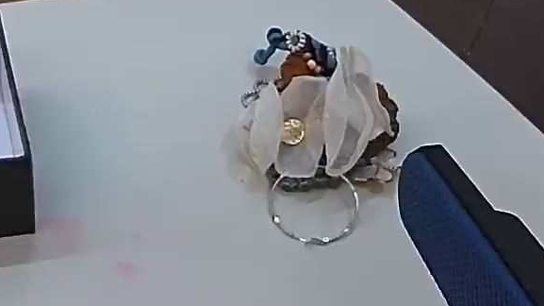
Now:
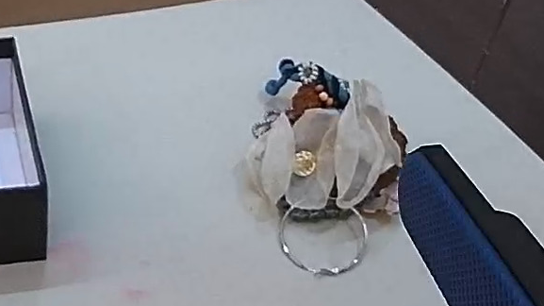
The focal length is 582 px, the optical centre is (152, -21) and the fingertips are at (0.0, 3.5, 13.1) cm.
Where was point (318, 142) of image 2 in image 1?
[306, 110]
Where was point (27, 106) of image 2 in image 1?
[13, 79]
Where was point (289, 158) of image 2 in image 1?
[278, 127]
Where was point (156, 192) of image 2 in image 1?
[145, 163]
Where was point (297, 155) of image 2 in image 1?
[285, 123]
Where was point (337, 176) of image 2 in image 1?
[327, 144]
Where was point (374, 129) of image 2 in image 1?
[363, 97]
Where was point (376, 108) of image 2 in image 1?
[365, 75]
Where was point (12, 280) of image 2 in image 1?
[2, 255]
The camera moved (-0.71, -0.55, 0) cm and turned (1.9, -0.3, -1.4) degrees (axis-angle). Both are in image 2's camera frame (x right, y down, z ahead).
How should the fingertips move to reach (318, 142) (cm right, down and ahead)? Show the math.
Same point in image 1: (306, 110)
Lens distortion: too large to triangulate
Depth ~ 31.3 cm
Right of the camera ~ 9.4 cm
Down from the camera ~ 9.3 cm
Offset = (right, down, depth) - fingertips = (9.4, 9.3, 31.3) - (0.0, 3.5, 13.1) = (9.4, 5.8, 18.2) cm
Between the fingers? no
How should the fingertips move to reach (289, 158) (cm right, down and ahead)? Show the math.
Same point in image 1: (278, 127)
Lens distortion: too large to triangulate
Depth ~ 31.4 cm
Right of the camera ~ 7.8 cm
Down from the camera ~ 10.2 cm
Offset = (right, down, depth) - fingertips = (7.8, 10.2, 31.4) - (0.0, 3.5, 13.1) = (7.8, 6.7, 18.3) cm
Between the fingers? no
